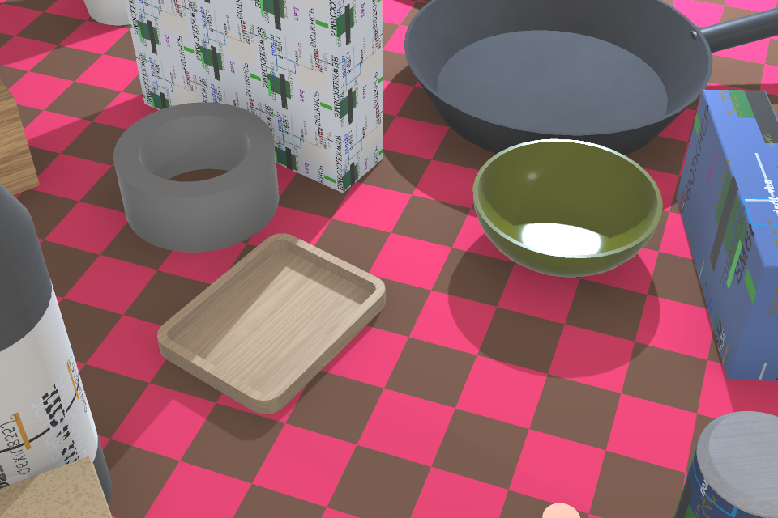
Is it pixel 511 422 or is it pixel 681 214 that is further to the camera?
pixel 681 214

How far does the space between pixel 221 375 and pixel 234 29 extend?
9.99 inches

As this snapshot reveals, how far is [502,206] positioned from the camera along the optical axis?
73.3cm

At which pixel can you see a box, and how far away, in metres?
[736,226], 0.619 metres

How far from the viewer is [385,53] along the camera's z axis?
904 mm

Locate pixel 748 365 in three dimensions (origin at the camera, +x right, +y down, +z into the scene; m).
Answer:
(0.213, 0.063, 0.623)

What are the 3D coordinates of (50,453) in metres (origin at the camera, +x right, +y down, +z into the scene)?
(-0.162, 0.093, 0.503)

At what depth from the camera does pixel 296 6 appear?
68.2cm

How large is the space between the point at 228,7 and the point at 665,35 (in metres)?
0.37

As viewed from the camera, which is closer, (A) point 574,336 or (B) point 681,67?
(A) point 574,336

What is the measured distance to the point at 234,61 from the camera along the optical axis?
75.0 centimetres

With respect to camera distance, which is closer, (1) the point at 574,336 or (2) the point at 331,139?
(1) the point at 574,336

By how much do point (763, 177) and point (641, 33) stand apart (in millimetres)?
300

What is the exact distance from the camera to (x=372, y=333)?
2.174ft

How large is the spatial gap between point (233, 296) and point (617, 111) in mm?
349

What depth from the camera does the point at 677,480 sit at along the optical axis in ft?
1.90

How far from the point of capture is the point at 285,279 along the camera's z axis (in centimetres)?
69.4

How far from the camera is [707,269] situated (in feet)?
2.22
